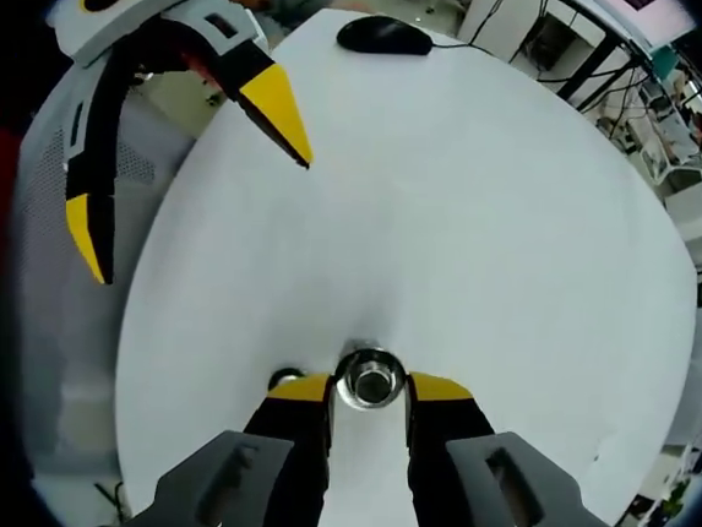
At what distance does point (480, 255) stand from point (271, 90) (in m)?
0.179

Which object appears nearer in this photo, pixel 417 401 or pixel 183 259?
pixel 417 401

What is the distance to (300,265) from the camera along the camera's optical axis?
0.180 m

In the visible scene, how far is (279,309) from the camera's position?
0.573ft

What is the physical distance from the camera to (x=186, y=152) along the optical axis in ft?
0.638

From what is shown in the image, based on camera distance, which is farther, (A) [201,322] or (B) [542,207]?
(B) [542,207]

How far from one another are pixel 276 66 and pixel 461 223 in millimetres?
166

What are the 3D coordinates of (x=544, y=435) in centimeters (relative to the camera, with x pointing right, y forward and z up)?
(18.9, 15.9, -17.2)

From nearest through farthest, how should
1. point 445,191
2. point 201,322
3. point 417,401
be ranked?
1. point 417,401
2. point 201,322
3. point 445,191

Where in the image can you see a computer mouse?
(384, 36)

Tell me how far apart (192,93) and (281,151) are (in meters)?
1.283

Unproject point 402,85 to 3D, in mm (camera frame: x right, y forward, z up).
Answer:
(50, 211, 178)

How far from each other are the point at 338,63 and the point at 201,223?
21.1 cm

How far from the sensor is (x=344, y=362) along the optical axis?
125 mm

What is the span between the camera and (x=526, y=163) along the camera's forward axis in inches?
7.92

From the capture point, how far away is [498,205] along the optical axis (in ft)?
0.630

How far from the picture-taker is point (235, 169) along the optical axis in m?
0.191

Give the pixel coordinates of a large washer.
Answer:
[348, 382]

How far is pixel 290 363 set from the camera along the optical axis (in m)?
0.169
